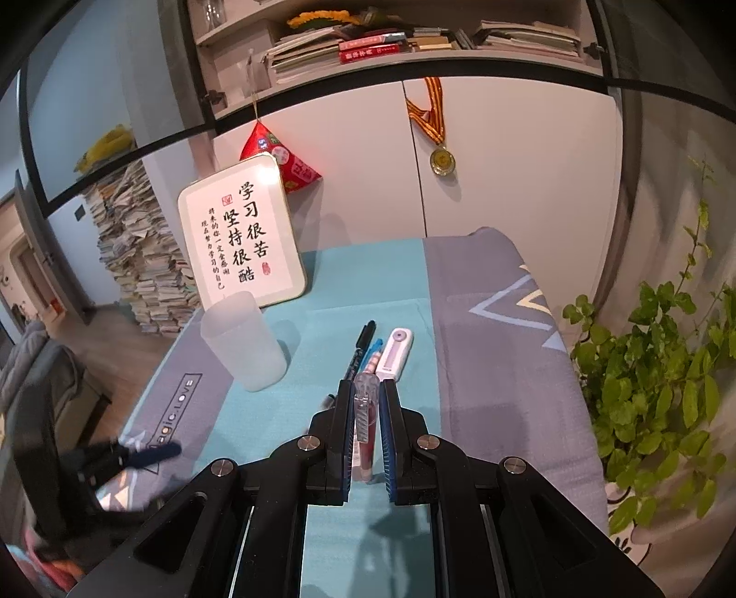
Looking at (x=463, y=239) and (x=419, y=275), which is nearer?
(x=419, y=275)

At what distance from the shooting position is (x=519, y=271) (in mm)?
379

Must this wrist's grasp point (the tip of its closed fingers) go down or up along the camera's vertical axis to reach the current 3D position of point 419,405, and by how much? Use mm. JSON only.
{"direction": "down", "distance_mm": 52}

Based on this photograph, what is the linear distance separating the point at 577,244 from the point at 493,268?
44.1cm

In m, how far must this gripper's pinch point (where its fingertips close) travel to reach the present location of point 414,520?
0.140

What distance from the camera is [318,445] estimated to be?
0.078m

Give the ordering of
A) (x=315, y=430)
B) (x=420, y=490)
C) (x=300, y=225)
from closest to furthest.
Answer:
(x=420, y=490), (x=315, y=430), (x=300, y=225)

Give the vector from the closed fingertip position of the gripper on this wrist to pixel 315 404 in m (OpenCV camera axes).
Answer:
(-0.055, 0.059, 0.159)

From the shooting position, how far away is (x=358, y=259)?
1.620 feet

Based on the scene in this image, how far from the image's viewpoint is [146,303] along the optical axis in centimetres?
123.0

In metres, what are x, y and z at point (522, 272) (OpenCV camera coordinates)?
(0.236, -0.063, 0.378)

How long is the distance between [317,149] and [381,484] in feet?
2.172

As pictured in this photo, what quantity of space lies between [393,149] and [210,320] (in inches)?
20.54

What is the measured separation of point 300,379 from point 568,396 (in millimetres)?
295

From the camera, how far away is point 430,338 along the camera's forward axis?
0.325m

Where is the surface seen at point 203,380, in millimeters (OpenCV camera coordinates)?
(-226, 92, 342)

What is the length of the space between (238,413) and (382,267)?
0.308 m

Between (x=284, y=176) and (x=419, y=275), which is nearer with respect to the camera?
(x=419, y=275)

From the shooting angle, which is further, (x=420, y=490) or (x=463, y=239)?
(x=463, y=239)

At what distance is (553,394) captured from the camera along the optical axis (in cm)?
22.9

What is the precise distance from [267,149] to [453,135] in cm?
40.7

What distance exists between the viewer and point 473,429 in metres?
0.229

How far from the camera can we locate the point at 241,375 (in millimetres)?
293

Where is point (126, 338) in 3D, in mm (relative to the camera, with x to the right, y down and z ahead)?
(-1716, 172, 1488)

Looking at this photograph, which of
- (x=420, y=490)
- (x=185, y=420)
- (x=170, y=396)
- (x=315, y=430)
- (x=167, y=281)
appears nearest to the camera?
(x=420, y=490)

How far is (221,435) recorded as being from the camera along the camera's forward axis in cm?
27.0

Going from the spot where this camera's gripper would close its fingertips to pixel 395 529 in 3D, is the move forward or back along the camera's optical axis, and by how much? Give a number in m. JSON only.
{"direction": "forward", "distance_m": 0.046}
